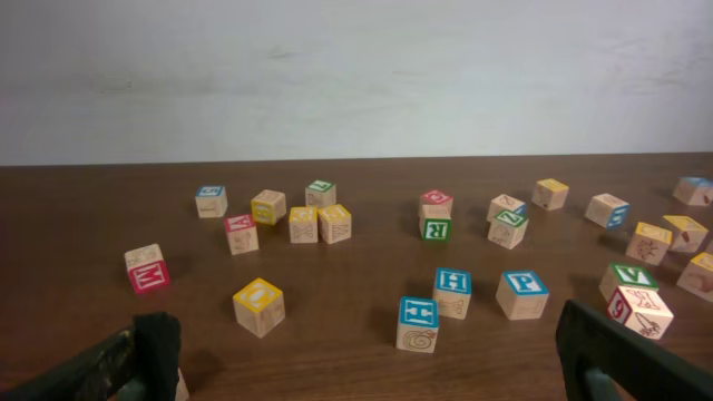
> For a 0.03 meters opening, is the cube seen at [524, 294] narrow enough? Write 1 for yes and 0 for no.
0
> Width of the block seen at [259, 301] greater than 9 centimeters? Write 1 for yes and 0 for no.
0
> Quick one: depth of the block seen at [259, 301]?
29.6 centimeters
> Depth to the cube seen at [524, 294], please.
30.9 centimeters
